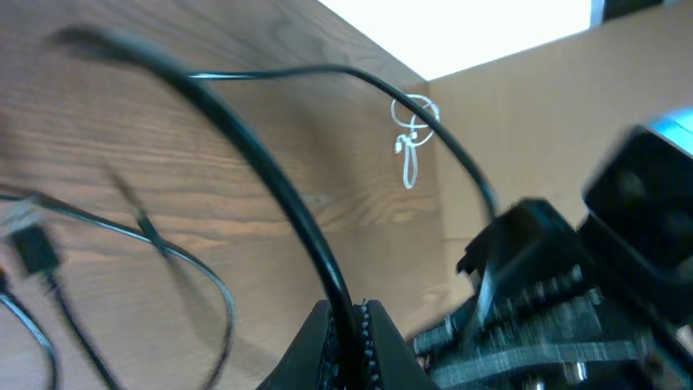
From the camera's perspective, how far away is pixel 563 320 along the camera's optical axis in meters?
0.12

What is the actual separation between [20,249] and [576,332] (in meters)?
0.31

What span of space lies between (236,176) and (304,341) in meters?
0.33

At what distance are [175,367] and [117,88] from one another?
23.8 cm

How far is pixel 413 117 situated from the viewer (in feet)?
2.65

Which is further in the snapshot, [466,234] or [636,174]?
[466,234]

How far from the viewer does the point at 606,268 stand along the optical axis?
0.477 ft

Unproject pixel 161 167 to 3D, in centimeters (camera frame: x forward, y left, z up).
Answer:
(30.7, 16.4, 2.5)

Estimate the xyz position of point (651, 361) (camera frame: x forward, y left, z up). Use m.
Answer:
(0.131, -0.113, -0.062)

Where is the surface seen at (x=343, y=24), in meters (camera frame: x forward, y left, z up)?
(0.595, 0.009, 0.291)

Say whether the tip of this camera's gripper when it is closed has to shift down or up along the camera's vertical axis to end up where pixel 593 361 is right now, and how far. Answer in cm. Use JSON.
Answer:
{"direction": "down", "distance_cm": 2.1}

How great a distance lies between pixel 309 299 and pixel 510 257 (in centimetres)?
34.6

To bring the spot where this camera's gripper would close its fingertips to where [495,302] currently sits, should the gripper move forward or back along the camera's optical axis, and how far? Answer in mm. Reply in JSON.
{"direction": "forward", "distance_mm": 37}

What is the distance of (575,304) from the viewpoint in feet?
0.43

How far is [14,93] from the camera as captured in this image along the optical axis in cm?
23.0

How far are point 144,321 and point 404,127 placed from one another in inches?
23.92

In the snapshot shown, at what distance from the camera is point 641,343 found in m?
0.12

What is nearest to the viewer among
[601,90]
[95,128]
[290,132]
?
[95,128]

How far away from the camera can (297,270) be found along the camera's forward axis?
1.430ft

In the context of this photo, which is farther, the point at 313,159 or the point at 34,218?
the point at 313,159

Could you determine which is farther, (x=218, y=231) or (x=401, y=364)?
(x=218, y=231)

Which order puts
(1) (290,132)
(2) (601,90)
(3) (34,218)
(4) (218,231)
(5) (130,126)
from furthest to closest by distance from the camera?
(2) (601,90) > (1) (290,132) > (4) (218,231) > (5) (130,126) > (3) (34,218)

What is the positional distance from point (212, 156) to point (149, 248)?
10.7 centimetres

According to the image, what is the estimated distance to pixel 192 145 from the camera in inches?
13.14

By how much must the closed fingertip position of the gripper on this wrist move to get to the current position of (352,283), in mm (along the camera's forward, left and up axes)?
(438, -6, -99)

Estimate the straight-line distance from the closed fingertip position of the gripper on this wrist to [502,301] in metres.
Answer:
0.07

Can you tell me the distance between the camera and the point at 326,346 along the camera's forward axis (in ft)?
0.24
